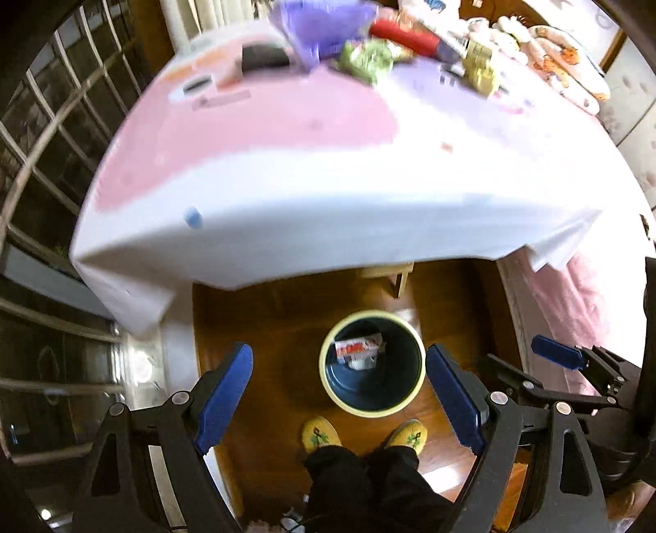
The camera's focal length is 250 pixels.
The distance between the lens and the spot at 316,156 is 6.9in.
The bin at 414,393 appears at a camera distance of 20.0in.
The image puts the spot at 259,91 at a depth of 8.0in.
In camera coordinates, the spot at 277,287 has a depth of 31.6in.
The image puts the spot at 463,326 at a depth of 31.6in.
Measured point to point, the bin at 414,393 and the spot at 259,91 are 23.6in apart.
Checking the spot at 497,236 against the spot at 469,411, the one with less depth is the spot at 469,411.
